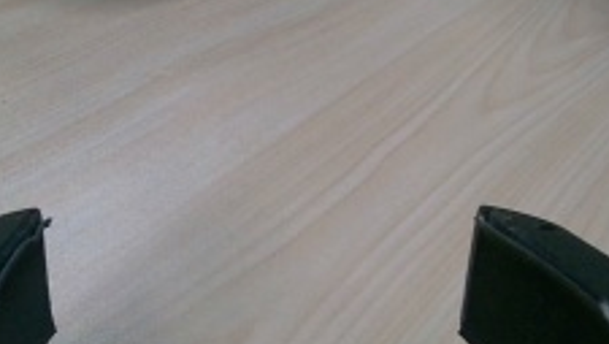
Is the surface at 558,20 further back in the scene than the surface at 204,226?
Yes
In terms of depth, which comes first from the camera: the surface at 364,98 or the surface at 488,234?
Between the surface at 364,98 and the surface at 488,234, the lens is nearest to the surface at 488,234.
How far into the scene is the surface at 534,88, counting from the camera? Round it.
The surface at 534,88 is at a depth of 10 inches.
How far does the surface at 580,253 lie from the point of view of this shot? Round it.
The surface at 580,253 appears at a camera distance of 3 inches.
Please tell me the depth of the surface at 423,136 as seen from the camera. Round it.
The distance from the camera to the surface at 423,136 is 9 inches.
From the surface at 558,20, how far is the surface at 204,226? Round it.
Measured point to point, the surface at 558,20 and the surface at 204,226 are 9 inches apart.
